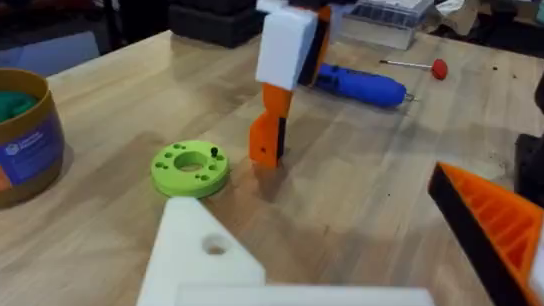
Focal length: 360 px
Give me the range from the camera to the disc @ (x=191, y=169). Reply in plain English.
The range from the camera to the disc @ (x=191, y=169) is 0.434 meters.
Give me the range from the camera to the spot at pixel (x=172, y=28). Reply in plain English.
The range from the camera to the spot at pixel (x=172, y=28) is 0.784 meters.
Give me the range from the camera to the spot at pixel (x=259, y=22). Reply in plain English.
The range from the camera to the spot at pixel (x=259, y=22) is 0.805 meters.
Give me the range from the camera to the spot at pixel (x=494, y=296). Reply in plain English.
The range from the camera to the spot at pixel (x=494, y=296) is 0.149 meters.
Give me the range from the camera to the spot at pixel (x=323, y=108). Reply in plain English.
The range from the camera to the spot at pixel (x=323, y=108) is 0.575 meters.
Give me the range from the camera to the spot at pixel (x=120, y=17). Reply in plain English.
The range from the camera to the spot at pixel (x=120, y=17) is 2.152 meters.
